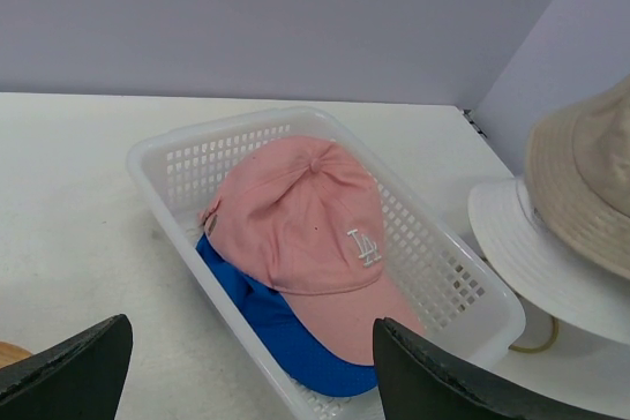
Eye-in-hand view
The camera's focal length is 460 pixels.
[request] If the gripper moved right, as seen from its wrist camera, would that carry it toward the beige hat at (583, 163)?
[reply] yes
[request] Would the beige hat appear on the right or left if this photo were shown mirrored?
[reply] left
[request] Which of the pink cap at (292, 216) or the blue cap at (300, 354) sits with a smaller gap to the image's upper border?
[reply] the pink cap
